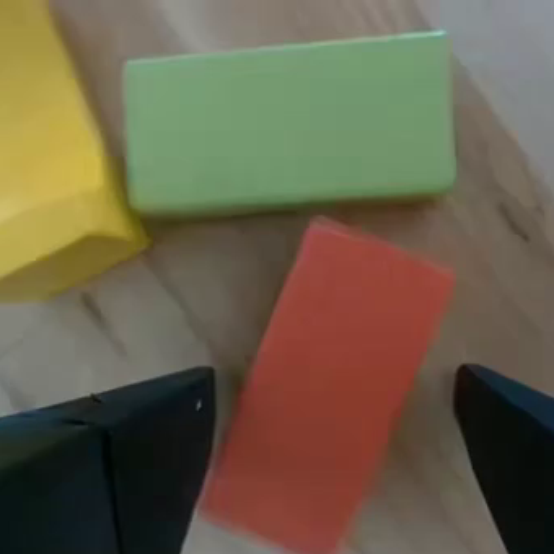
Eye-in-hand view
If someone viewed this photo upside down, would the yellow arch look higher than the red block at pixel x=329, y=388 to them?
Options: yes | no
no
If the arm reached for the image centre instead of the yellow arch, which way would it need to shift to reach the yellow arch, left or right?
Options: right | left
left
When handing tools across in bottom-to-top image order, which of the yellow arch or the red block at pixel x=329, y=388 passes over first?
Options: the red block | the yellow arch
the red block
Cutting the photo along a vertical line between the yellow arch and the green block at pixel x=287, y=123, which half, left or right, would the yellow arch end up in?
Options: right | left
left
